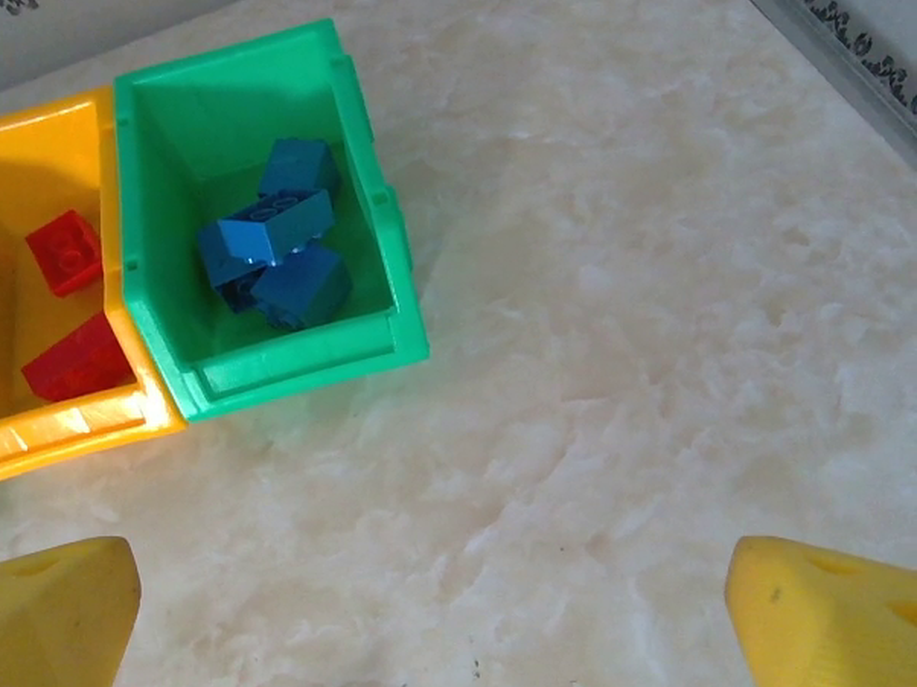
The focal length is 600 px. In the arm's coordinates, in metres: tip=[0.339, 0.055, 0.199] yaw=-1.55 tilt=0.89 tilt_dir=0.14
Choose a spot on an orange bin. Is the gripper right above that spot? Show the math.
Orange bin: at (22, 168)
Spot straight below the gripper: (492, 599)
Error right in the picture ≈ -0.248 m
Error up in the picture ≈ 0.222 m
Picture right, in the arm's axes = (cos(yaw), sin(yaw)) = (cos(-1.55), sin(-1.55)) = (0.021, -1.000)
Picture up, in the arm's axes = (-sin(yaw), cos(yaw)) = (1.000, 0.021)
Move = error right * picture right + error up * picture up = -0.248 * (0.021, -1.000) + 0.222 * (1.000, 0.021) = (0.217, 0.253) m
New position = tip + move = (0.339, 0.055) + (0.217, 0.253) = (0.556, 0.308) m
Distance to move = sqrt(0.217^2 + 0.253^2) = 0.333 m
Lined up (within 0.02 m)? 0.333 >= 0.02, so no
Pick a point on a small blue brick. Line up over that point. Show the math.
Small blue brick: at (302, 163)
Spot straight below the gripper: (492, 599)
Error right in the picture ≈ -0.091 m
Error up in the picture ≈ 0.221 m
Picture right, in the arm's axes = (cos(yaw), sin(yaw)) = (cos(-1.55), sin(-1.55)) = (0.021, -1.000)
Picture up, in the arm's axes = (-sin(yaw), cos(yaw)) = (1.000, 0.021)
Move = error right * picture right + error up * picture up = -0.091 * (0.021, -1.000) + 0.221 * (1.000, 0.021) = (0.219, 0.096) m
New position = tip + move = (0.339, 0.055) + (0.219, 0.096) = (0.558, 0.151) m
Distance to move = sqrt(0.219^2 + 0.096^2) = 0.239 m
Lined up already (within 0.02 m)? 0.239 >= 0.02, so no
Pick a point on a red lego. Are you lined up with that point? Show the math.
Red lego: at (66, 247)
Spot straight below the gripper: (492, 599)
Error right in the picture ≈ -0.232 m
Error up in the picture ≈ 0.186 m
Picture right, in the arm's axes = (cos(yaw), sin(yaw)) = (cos(-1.55), sin(-1.55)) = (0.021, -1.000)
Picture up, in the arm's axes = (-sin(yaw), cos(yaw)) = (1.000, 0.021)
Move = error right * picture right + error up * picture up = -0.232 * (0.021, -1.000) + 0.186 * (1.000, 0.021) = (0.181, 0.236) m
New position = tip + move = (0.339, 0.055) + (0.181, 0.236) = (0.520, 0.291) m
Distance to move = sqrt(0.181^2 + 0.236^2) = 0.297 m
Lined up (within 0.02 m)? 0.297 >= 0.02, so no
